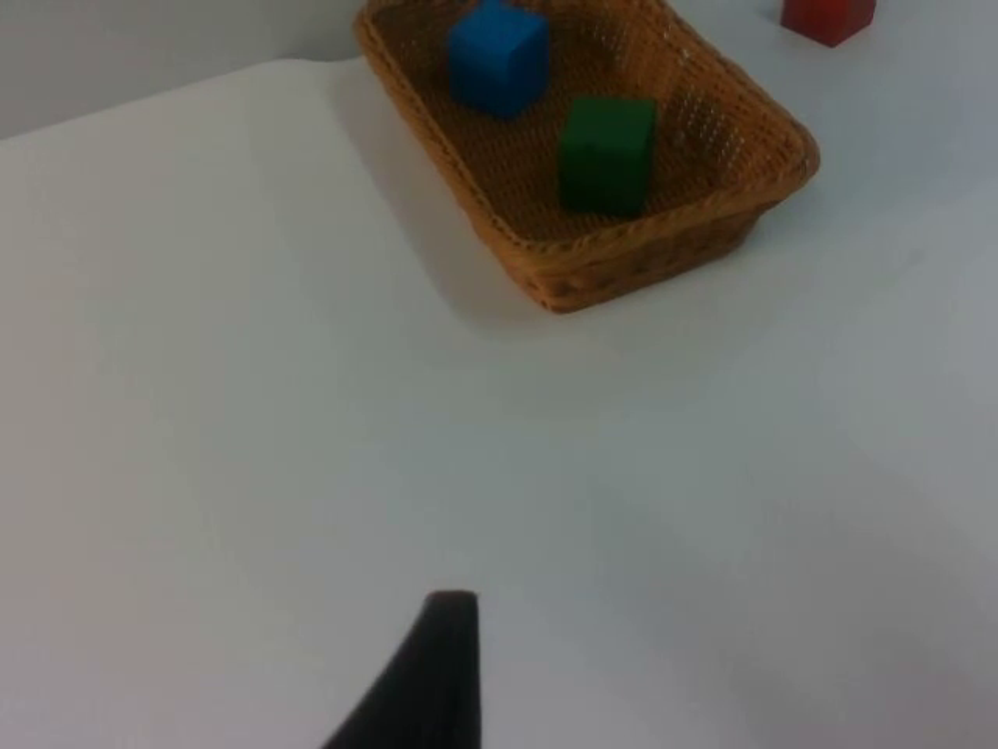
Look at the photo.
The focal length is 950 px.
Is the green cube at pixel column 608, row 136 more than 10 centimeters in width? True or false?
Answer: false
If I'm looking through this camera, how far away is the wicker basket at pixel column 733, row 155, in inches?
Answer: 22.9
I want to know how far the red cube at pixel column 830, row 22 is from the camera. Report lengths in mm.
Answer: 699
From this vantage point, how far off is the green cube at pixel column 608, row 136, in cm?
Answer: 54.9
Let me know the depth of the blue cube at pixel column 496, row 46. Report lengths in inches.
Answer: 24.2
